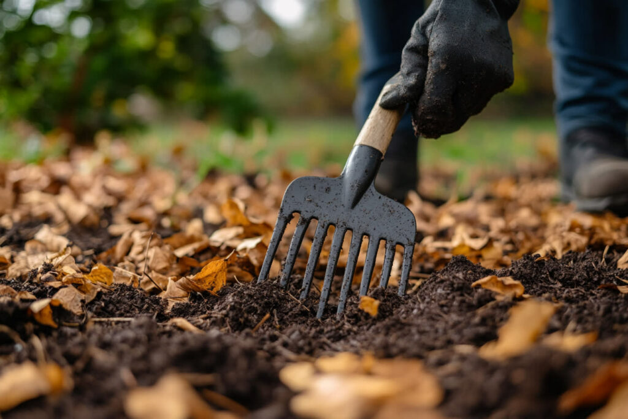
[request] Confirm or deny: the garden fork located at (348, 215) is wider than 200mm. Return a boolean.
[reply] false
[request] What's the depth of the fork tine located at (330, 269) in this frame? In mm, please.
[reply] 477mm
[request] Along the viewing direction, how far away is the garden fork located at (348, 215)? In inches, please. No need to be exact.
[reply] 19in
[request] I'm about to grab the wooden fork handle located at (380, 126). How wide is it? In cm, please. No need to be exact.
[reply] 3cm
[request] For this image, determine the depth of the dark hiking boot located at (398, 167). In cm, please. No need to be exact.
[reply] 80cm
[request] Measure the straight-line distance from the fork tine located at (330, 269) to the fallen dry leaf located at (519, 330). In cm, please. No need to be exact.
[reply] 17cm
